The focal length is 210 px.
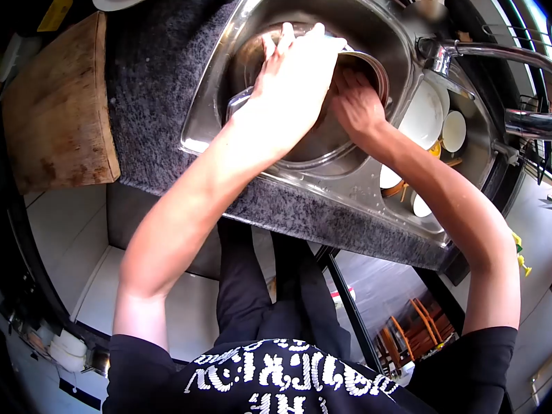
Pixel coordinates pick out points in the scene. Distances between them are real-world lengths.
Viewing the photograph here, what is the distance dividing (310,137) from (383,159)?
0.184 meters

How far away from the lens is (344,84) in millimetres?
297

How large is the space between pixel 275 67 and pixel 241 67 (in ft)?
0.456

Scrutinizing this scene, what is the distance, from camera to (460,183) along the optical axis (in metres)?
0.177

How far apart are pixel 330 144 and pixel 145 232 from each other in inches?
14.31

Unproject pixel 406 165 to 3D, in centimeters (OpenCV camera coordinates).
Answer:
(16.1, -5.2, 22.4)

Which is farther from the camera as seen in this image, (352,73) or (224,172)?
(352,73)

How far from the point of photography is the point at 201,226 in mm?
185

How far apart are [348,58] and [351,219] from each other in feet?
0.981

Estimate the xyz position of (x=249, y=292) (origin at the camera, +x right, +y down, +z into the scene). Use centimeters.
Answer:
(-7.5, 23.9, 56.0)

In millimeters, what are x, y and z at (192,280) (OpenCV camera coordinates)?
(-595, 519, 1364)

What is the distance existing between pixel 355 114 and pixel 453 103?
0.414 m

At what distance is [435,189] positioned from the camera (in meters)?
0.197

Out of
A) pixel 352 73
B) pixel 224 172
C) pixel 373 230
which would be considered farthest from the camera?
pixel 373 230

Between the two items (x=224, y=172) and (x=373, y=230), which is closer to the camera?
(x=224, y=172)

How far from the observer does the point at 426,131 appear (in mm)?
465

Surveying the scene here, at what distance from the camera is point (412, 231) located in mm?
468

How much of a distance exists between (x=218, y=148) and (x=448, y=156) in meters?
0.701

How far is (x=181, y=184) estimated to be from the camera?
0.175 metres

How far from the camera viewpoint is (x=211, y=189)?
170mm

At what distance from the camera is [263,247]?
138.0 cm

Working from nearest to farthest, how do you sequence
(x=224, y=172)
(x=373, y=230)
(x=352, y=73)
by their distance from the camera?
(x=224, y=172) → (x=352, y=73) → (x=373, y=230)
